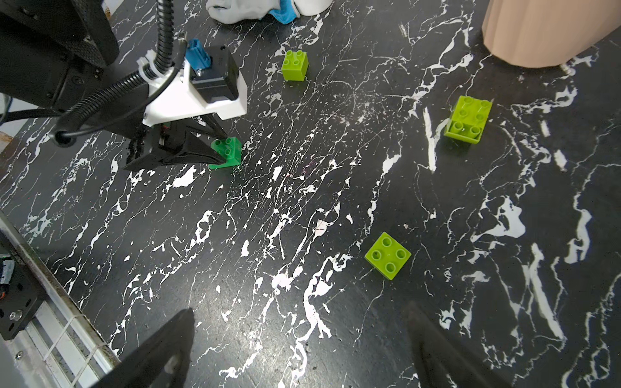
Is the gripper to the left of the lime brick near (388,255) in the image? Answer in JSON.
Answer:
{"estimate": true}
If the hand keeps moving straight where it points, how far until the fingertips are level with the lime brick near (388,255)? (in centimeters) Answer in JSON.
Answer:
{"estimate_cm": 10.6}
